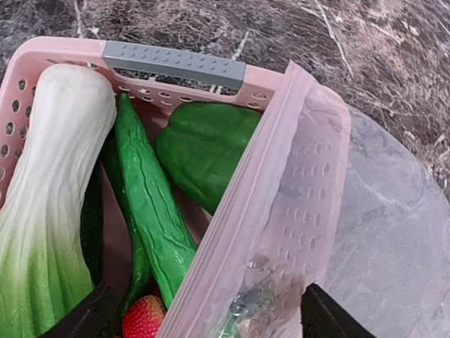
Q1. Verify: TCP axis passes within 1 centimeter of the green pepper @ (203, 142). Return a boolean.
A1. False

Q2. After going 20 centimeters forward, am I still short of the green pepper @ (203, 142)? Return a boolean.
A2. False

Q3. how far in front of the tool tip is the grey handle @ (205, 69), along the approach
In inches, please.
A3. About 3.5 inches.

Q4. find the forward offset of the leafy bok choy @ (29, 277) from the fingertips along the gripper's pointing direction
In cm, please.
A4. About 1.2 centimeters.

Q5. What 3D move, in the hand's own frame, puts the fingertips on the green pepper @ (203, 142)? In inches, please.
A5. 0.1 inches to the left / 0.9 inches up / 3.7 inches forward.

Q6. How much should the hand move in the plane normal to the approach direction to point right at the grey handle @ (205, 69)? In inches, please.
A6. 0.1 inches to the left / 2.6 inches up.

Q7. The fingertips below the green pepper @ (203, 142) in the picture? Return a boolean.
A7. True.

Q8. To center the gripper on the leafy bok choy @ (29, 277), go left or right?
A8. Left.

